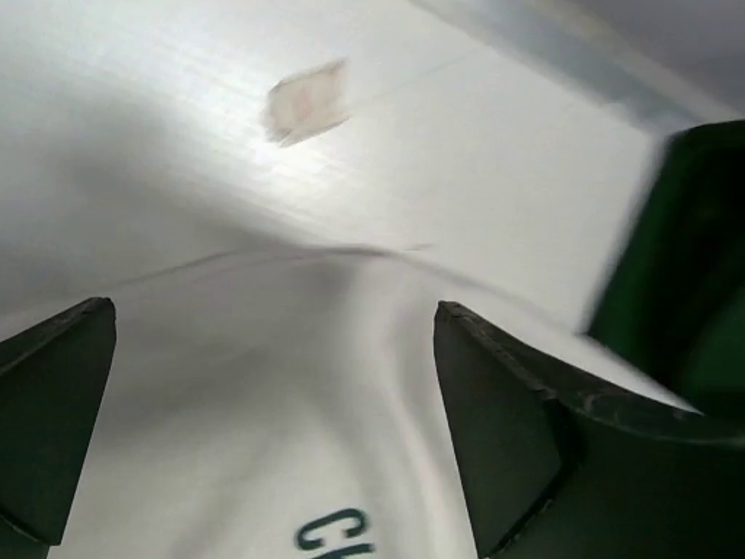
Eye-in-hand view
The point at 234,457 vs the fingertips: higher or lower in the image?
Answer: lower
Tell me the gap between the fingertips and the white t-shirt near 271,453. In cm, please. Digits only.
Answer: 8.9
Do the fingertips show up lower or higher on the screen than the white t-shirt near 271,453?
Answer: higher
